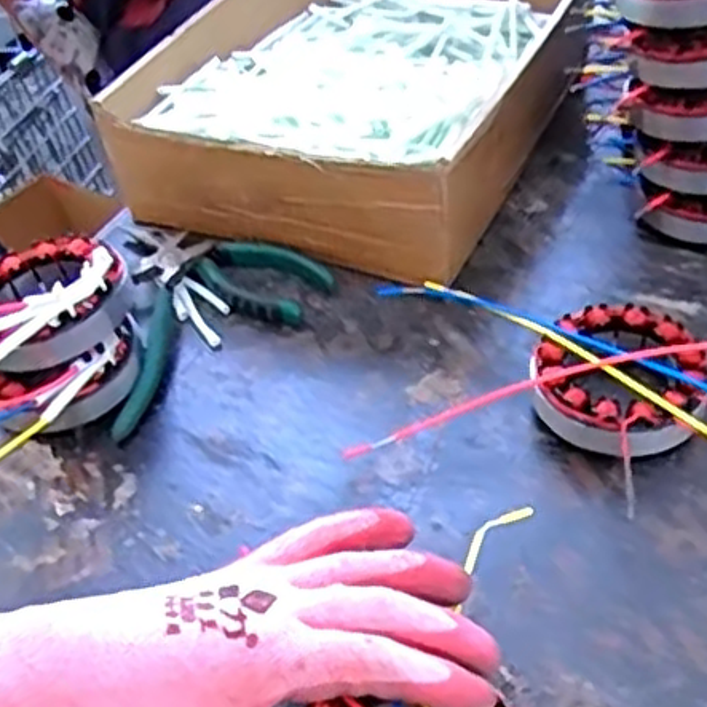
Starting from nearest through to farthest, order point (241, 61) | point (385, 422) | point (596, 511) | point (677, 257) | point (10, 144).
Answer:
point (596, 511) → point (385, 422) → point (677, 257) → point (241, 61) → point (10, 144)

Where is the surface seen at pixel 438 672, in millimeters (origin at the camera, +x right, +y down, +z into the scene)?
(30, 111, 326)

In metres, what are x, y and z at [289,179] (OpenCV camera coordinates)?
(-0.037, -0.100, 0.536)

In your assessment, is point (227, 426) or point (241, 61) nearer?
point (227, 426)

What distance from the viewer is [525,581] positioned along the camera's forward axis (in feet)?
1.343

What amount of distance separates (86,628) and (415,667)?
11.2cm

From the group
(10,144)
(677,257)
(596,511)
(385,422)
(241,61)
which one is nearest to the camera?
(596,511)

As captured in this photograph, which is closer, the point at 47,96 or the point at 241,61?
the point at 241,61

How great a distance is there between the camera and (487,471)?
460mm

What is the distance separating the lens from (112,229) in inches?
24.35

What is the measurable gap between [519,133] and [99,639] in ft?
1.359

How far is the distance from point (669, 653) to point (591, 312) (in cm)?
18.0

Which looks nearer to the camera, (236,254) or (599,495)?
(599,495)

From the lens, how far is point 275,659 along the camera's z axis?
0.317 metres

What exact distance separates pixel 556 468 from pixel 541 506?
24mm

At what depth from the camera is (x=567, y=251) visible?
575 millimetres

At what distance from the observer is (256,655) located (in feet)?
1.038

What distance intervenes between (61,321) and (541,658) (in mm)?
274

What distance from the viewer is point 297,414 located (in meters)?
0.498

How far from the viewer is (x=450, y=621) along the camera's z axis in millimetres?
343

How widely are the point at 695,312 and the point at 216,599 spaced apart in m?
0.325

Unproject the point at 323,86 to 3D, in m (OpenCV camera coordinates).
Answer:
(-0.020, -0.178, 0.618)

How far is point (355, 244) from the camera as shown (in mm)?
564
